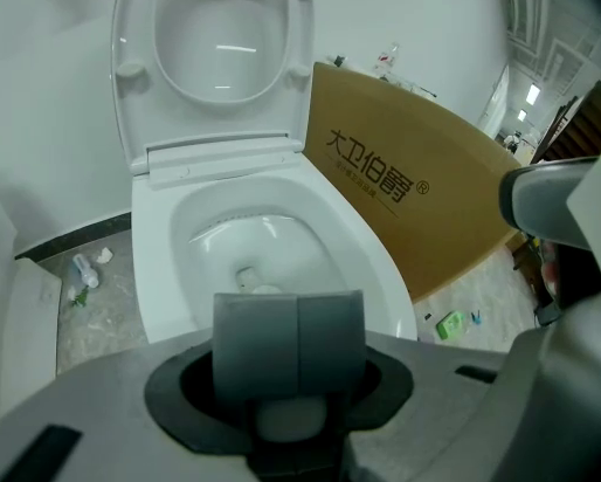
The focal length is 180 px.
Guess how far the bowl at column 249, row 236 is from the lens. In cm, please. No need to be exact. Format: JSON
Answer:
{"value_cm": 42}
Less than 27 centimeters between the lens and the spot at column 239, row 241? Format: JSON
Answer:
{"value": false}
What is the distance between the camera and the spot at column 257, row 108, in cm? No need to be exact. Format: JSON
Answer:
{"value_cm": 29}
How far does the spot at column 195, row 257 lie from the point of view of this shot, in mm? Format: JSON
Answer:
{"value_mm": 316}
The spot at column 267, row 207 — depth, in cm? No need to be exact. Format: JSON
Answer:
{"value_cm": 40}
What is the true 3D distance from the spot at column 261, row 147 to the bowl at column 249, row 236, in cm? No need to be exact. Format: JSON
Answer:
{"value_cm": 21}
